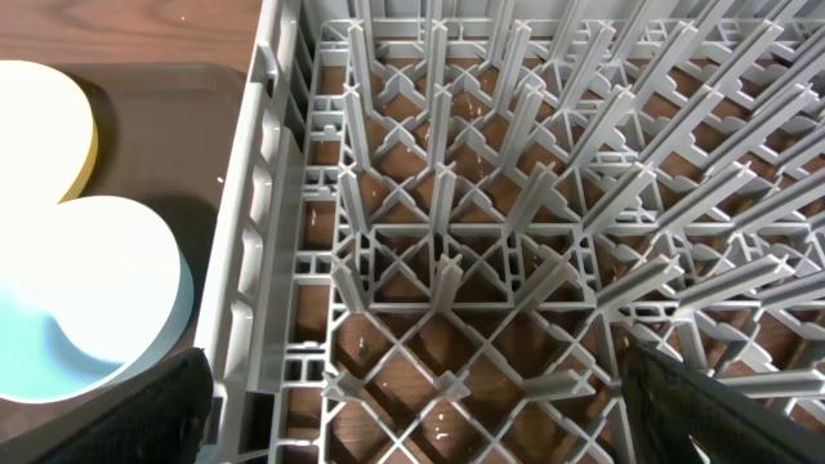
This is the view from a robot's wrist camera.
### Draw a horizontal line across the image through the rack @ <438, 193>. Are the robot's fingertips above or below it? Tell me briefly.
In the image, the robot's fingertips are below the rack @ <438, 193>.

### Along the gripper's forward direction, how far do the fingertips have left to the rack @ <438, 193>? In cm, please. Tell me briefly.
15.4 cm in the pointing direction.

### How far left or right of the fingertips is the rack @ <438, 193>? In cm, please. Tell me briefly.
Close to 1.6 cm to the right.

